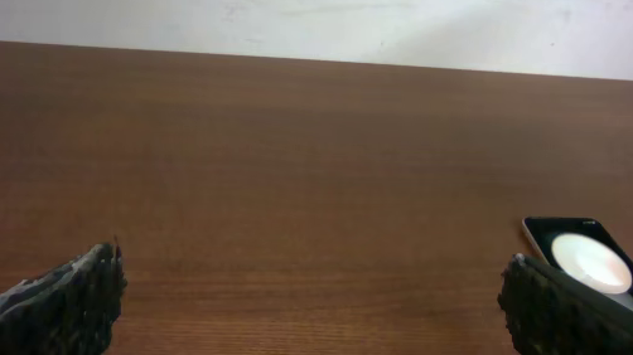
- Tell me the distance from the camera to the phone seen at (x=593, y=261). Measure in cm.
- 31.9 centimetres
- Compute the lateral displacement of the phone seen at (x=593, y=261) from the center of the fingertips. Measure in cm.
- right: 21.4 centimetres
